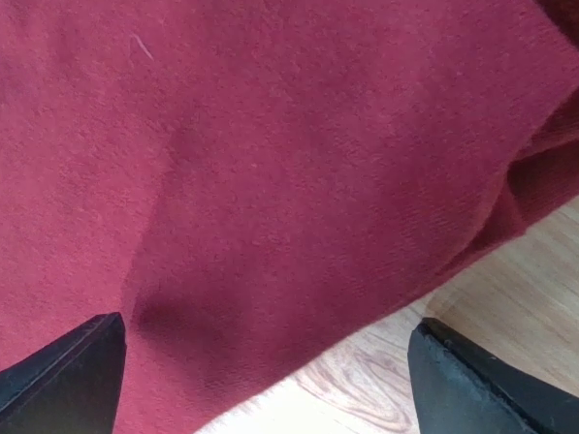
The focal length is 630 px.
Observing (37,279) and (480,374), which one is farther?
(37,279)

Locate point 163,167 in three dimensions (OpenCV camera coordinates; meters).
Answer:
(-0.028, -0.011, 0.138)

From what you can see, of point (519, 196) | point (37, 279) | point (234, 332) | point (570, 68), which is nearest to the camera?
point (570, 68)

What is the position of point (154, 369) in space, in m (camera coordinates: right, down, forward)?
(-0.035, 0.040, 0.159)

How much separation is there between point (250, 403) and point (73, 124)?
0.096 m

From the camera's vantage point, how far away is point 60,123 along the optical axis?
14.7cm

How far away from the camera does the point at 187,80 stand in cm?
12.9

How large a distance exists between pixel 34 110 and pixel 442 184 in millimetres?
98

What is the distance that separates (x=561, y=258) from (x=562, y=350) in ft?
0.070

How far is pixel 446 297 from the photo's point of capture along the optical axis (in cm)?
14.8

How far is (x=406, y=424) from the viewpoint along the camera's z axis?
161mm

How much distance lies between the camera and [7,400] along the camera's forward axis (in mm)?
89

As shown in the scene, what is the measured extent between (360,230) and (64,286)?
8.7 cm

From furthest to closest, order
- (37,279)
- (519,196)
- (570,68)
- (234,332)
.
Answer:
(37,279), (234,332), (519,196), (570,68)

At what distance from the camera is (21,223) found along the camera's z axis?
163mm

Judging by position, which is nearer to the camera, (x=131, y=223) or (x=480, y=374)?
(x=480, y=374)

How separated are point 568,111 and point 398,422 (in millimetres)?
92

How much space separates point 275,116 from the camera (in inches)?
4.83

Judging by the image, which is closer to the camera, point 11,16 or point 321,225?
point 321,225

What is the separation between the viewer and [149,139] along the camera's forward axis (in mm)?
138

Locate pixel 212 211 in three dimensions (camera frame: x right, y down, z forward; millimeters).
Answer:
(-17, -1, 135)

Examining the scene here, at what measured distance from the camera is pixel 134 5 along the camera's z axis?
0.130m
